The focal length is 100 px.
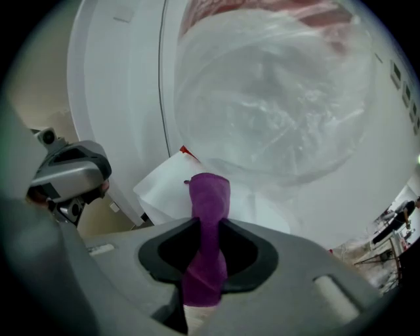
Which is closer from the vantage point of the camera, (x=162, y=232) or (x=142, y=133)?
(x=162, y=232)

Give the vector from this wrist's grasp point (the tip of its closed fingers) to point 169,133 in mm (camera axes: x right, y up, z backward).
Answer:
(-174, 206, -293)

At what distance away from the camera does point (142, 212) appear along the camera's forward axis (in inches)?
27.65

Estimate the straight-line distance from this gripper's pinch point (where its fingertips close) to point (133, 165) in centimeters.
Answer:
62.2

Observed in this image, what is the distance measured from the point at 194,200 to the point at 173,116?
37.1cm

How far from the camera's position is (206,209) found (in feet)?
0.34

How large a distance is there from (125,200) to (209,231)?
76.8cm

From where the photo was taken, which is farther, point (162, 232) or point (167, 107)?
point (167, 107)

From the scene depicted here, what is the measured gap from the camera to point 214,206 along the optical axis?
0.345 ft

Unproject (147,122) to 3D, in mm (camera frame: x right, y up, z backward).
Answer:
(-305, 220, -406)

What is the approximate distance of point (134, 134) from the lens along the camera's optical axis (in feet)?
1.47

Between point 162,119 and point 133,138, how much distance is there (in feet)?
0.78

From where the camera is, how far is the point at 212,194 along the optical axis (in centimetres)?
11.1

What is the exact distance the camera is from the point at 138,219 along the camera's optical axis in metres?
0.71

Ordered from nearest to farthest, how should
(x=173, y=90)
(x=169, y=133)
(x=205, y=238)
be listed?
(x=205, y=238)
(x=173, y=90)
(x=169, y=133)

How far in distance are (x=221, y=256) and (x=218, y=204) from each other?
2.44 inches

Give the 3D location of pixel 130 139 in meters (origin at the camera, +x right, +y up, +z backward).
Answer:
(-0.437, 0.157, -0.448)

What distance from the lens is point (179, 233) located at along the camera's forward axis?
6.7 centimetres

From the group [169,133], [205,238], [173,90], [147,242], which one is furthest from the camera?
[169,133]

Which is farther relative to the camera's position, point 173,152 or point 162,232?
point 173,152

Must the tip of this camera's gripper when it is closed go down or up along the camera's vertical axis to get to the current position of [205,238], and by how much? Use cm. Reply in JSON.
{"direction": "down", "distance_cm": 2.3}

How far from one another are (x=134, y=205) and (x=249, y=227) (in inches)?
33.81

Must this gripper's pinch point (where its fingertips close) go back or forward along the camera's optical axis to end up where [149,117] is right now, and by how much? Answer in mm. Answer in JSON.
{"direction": "forward", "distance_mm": 282}

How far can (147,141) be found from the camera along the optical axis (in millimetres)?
462

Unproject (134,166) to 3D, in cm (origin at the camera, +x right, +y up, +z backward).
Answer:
(-46.7, 1.0, -52.6)

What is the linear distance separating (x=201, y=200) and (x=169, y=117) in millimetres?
389

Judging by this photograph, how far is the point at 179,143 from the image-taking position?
0.41 m
